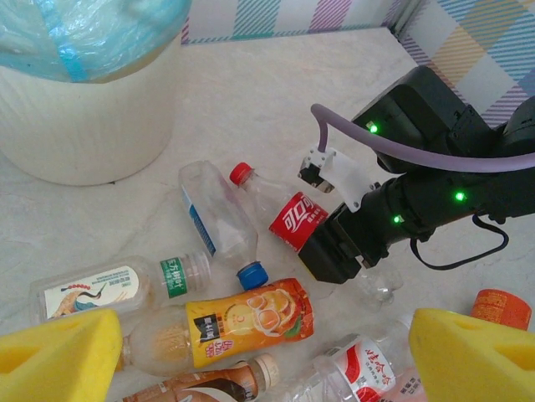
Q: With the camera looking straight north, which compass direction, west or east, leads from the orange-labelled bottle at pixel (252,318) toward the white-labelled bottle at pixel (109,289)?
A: west
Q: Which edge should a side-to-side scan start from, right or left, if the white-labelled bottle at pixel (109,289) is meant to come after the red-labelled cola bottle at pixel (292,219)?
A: right
